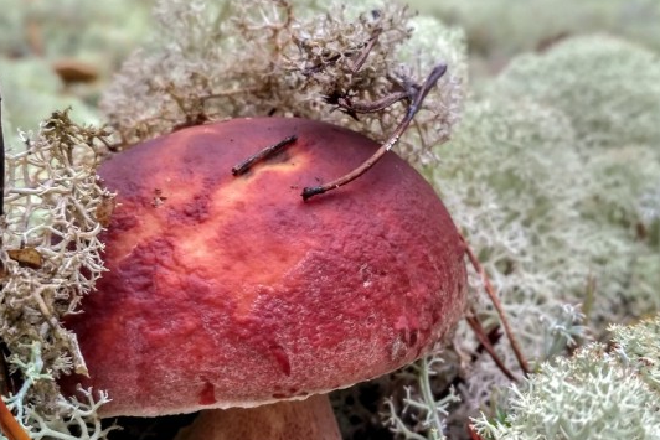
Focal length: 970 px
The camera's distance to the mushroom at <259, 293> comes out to 198mm.
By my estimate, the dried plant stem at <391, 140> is 226mm from the camera.
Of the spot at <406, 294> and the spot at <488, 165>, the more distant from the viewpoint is the spot at <488, 165>.
